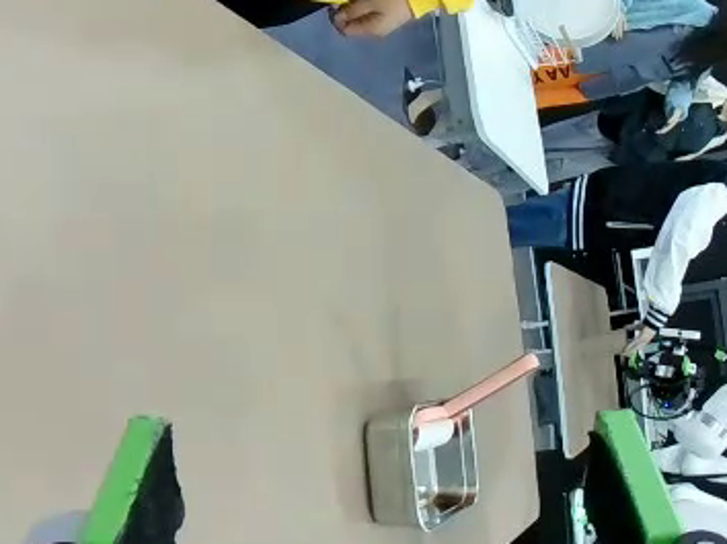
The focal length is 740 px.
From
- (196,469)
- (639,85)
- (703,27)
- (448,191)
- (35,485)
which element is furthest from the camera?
(639,85)

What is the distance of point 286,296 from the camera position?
633mm

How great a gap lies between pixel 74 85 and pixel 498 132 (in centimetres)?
114.0

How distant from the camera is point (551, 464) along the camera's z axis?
2090 mm

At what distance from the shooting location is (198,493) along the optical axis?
0.491 metres

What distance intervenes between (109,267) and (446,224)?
65.0cm

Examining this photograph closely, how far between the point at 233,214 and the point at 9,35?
0.236 metres

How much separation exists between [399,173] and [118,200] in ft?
1.611

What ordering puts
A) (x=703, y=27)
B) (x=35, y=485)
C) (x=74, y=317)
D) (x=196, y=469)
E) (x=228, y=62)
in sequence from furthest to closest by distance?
(x=703, y=27)
(x=228, y=62)
(x=196, y=469)
(x=74, y=317)
(x=35, y=485)

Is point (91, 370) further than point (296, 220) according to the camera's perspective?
No

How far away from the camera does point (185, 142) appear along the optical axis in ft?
1.763

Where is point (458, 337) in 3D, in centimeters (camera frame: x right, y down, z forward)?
(13.0, 9.0, 100.9)

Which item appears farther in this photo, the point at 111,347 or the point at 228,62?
the point at 228,62

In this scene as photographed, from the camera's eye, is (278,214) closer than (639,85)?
Yes

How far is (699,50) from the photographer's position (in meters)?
2.806

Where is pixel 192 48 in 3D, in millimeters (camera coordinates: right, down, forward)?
(-135, -174, 557)

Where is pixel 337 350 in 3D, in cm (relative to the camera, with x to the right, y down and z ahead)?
(-2.4, 7.3, 69.8)

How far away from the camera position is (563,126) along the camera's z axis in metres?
3.630

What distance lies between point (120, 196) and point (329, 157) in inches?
12.24

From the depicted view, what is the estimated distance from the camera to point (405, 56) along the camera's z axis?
140.78 inches

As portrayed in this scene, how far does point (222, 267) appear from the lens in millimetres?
560

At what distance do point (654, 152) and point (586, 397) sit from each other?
141.6cm

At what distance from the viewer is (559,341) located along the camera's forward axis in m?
2.135
